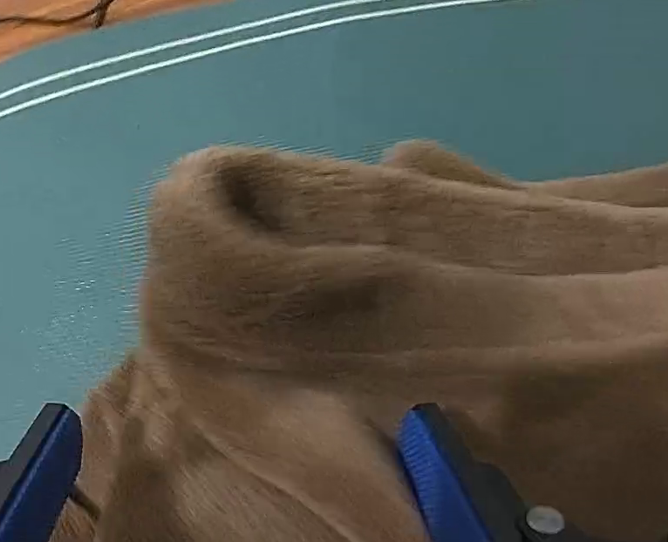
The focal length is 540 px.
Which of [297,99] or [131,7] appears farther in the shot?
[131,7]

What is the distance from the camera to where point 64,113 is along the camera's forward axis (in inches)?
9.12

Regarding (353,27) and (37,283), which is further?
(353,27)

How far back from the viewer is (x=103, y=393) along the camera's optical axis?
152 mm

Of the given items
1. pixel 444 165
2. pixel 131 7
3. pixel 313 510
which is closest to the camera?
pixel 313 510

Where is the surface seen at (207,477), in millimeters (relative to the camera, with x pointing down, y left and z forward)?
(54, 31, 128)

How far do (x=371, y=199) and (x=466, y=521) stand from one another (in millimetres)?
91

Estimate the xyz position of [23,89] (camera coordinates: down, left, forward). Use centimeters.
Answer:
(-10.1, 16.5, 24.2)

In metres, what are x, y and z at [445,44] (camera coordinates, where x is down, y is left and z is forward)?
(-0.111, -0.059, 0.246)

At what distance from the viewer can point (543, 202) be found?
160 millimetres

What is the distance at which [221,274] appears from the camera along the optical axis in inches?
5.05

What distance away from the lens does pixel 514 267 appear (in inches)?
6.07

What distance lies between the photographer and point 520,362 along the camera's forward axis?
0.136 meters

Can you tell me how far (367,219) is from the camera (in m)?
0.146

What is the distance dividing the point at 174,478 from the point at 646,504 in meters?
0.131

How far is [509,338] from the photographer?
0.141m

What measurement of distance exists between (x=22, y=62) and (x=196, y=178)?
21.1 cm

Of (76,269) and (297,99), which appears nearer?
(76,269)

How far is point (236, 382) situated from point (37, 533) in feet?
0.221

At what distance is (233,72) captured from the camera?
239mm

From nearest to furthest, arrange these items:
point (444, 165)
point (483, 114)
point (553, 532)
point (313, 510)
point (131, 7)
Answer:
point (553, 532)
point (313, 510)
point (444, 165)
point (483, 114)
point (131, 7)

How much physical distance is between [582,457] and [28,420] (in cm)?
17.9

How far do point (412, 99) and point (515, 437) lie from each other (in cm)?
15.4
